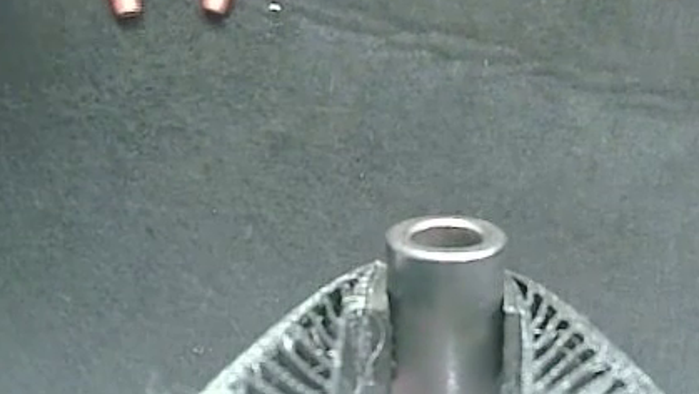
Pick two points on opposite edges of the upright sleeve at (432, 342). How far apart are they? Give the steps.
Real span: about 1.9 cm
Edges: (391, 342), (504, 342)
Span in pixels = 504 - 391 = 113 px
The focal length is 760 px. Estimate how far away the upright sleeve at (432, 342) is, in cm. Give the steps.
Depth = focal length * real span / span in pixels = 760 * 1.9 / 113 = 12.8 cm
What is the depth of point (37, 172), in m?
0.27
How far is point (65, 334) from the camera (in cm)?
26.5
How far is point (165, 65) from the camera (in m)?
0.28
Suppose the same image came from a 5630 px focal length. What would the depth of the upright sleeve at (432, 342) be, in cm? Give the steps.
Depth = focal length * real span / span in pixels = 5630 * 1.9 / 113 = 94.7 cm
